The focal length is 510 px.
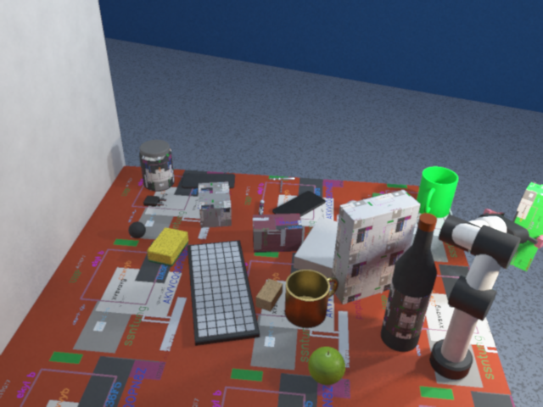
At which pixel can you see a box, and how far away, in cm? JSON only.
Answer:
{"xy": [372, 243], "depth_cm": 103.7}

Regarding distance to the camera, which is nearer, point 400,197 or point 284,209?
point 400,197

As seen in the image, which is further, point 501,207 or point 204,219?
point 501,207

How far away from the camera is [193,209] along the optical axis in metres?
1.386

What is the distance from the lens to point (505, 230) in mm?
1060

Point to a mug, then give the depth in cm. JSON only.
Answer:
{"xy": [437, 193], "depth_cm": 133.2}

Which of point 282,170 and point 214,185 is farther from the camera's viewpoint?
point 282,170

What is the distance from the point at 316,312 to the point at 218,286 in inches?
9.11

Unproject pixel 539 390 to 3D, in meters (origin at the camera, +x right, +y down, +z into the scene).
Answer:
(0.940, 0.657, 1.795)

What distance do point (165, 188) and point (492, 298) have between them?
0.919 meters

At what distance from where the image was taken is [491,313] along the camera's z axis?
2.090 meters

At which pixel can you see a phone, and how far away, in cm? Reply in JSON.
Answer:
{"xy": [206, 177], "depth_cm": 150.6}

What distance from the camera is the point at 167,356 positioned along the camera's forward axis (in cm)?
98.9

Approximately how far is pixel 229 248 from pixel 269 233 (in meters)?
0.104

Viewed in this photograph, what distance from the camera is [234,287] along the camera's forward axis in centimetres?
112.4

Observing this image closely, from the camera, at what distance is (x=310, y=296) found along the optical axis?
111.9 centimetres

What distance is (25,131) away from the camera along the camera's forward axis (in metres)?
1.017

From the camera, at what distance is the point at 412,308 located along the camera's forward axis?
36.91 inches

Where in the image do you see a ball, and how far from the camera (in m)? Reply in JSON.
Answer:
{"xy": [137, 230], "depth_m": 1.254}

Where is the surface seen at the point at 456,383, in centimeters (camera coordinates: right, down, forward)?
(34.3, 33.6, 95.1)

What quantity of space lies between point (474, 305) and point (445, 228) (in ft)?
0.655
